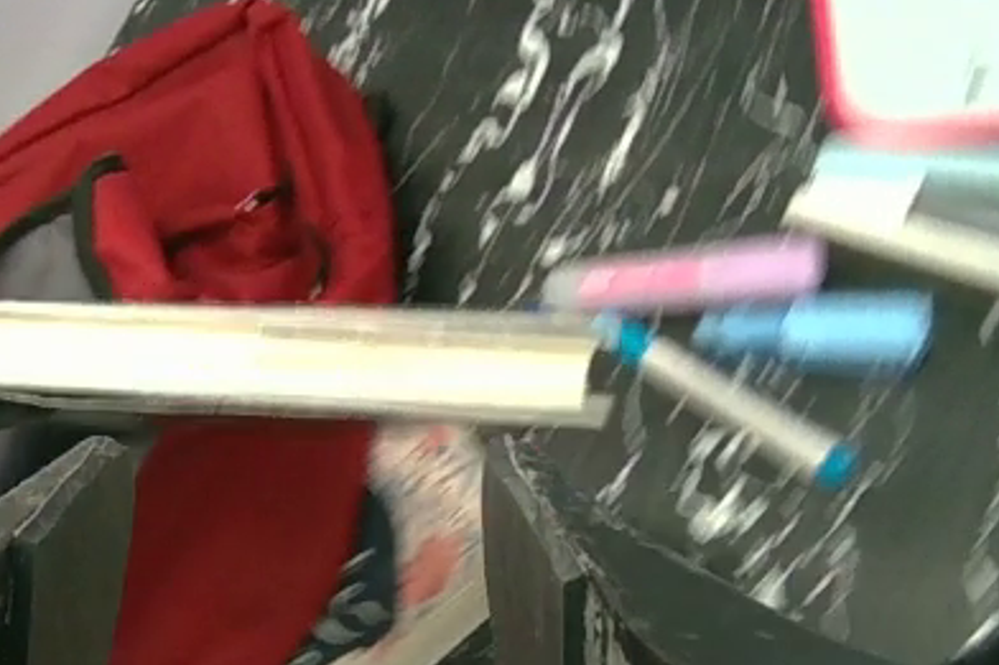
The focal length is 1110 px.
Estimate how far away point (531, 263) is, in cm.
51.5
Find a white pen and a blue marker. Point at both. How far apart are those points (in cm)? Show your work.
White pen: pixel (735, 406), depth ≈ 41.8 cm
Blue marker: pixel (855, 335), depth ≈ 39.8 cm
Gap across the image ≈ 4.6 cm
Depth gap = 41.8 − 39.8 = 2.0 cm
Straight-line distance = √(gap across the image² + depth gap²) = √(4.6² + 2.0²) = 5.0 cm
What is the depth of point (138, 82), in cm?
67.3
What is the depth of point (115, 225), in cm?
47.7
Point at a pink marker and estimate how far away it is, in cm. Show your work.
Position in the image: (742, 271)
Edges: (543, 292), (824, 261)
Apparent size = √((824 − 543)² + (292 − 261)²) = 283 px
True size ≈ 11.8 cm
Distance = focal length × true size ÷ apparent size = 1110 × 11.8 ÷ 283 = 46.3 cm
